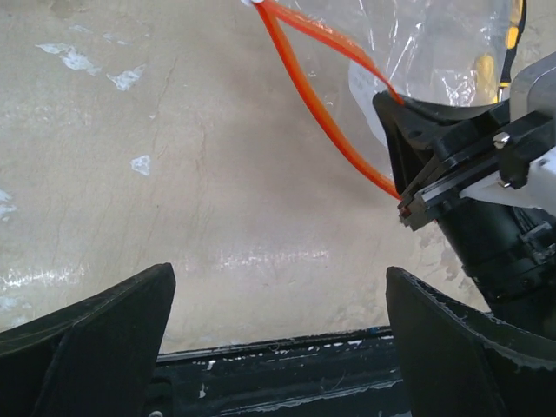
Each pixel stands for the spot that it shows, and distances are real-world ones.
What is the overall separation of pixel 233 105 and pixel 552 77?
0.264 meters

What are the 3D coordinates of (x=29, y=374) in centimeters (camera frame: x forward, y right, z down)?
(7.0, -4.5, 3.0)

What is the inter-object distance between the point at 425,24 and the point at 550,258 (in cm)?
31.0

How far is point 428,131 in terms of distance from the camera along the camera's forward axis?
210mm

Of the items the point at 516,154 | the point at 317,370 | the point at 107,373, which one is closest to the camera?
the point at 107,373

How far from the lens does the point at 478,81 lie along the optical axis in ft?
1.400

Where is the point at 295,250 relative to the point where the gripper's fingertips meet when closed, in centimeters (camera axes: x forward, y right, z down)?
(24.3, 1.9, 1.9)

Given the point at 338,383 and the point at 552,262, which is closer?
the point at 552,262

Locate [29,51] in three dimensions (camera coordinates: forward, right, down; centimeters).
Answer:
(28.7, -18.4, -11.7)

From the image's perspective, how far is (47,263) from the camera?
1.039ft

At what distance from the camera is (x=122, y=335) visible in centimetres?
10.6

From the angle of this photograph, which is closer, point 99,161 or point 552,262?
point 552,262

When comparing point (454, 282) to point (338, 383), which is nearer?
point (338, 383)

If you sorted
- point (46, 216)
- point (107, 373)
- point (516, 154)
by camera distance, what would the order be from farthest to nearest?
point (46, 216)
point (516, 154)
point (107, 373)

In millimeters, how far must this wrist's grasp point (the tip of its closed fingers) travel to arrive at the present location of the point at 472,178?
104

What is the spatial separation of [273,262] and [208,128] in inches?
5.77

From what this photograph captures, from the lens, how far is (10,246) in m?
0.306

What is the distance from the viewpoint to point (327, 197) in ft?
1.285

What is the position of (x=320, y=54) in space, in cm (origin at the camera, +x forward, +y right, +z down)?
(36.1, 4.1, -14.9)

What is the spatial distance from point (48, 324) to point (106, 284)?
0.876 ft

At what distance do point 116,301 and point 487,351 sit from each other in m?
0.090

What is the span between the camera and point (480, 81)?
42.6 cm

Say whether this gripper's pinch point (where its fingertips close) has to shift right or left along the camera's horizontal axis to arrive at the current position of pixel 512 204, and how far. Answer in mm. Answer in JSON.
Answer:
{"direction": "right", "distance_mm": 95}

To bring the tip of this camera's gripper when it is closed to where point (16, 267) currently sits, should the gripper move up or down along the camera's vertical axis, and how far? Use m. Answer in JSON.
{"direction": "down", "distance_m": 0.022}

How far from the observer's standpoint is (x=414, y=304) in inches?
4.33

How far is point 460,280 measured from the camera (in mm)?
480

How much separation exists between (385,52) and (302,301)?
0.911 feet
